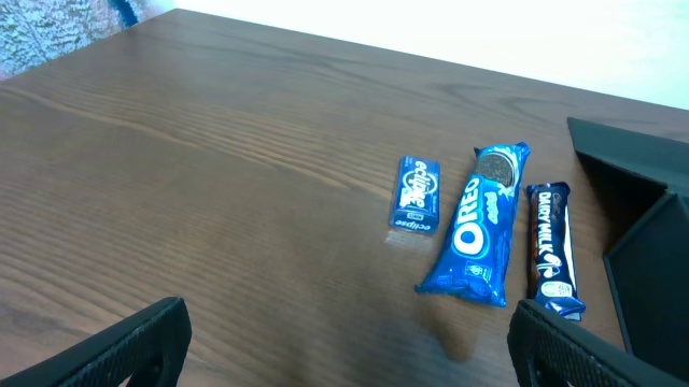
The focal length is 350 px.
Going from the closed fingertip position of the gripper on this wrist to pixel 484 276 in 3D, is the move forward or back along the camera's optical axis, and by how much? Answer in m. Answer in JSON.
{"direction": "forward", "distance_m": 0.135}

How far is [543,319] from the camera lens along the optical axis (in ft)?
0.262

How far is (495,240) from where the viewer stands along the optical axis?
25.2 cm

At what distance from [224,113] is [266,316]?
26.3 centimetres

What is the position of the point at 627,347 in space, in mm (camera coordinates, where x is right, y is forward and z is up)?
(195, 240, -107)

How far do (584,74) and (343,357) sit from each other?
22.20 inches

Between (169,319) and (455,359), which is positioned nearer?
(169,319)

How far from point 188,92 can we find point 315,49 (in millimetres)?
222

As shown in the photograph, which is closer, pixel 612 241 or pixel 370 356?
pixel 370 356

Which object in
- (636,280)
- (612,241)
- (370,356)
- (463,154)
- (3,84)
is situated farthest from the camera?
(3,84)

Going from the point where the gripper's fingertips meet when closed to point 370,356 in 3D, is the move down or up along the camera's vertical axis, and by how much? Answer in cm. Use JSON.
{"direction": "down", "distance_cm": 7.1}

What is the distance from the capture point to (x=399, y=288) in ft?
0.858

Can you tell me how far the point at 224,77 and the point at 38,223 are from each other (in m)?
0.277

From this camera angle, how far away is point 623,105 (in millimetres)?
503

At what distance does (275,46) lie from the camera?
0.558 meters

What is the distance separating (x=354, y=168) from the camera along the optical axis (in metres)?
0.356

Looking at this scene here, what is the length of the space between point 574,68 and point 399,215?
44.4 centimetres

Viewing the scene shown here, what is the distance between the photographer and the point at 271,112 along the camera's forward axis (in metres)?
0.419

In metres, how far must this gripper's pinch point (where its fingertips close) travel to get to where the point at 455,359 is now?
0.167

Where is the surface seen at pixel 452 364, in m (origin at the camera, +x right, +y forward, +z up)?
(0.068, 0.224, -0.110)

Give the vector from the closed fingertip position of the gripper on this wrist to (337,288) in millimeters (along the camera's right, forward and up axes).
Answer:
(-6, 162, -36)

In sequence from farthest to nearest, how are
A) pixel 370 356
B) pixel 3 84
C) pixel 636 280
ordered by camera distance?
1. pixel 3 84
2. pixel 636 280
3. pixel 370 356

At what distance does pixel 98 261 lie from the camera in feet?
0.847

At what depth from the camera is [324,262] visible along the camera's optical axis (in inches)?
10.75

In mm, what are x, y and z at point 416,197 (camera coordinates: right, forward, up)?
(59, 299, -3)

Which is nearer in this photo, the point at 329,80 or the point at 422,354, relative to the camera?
the point at 422,354

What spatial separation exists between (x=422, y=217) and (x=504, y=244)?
6.5 centimetres
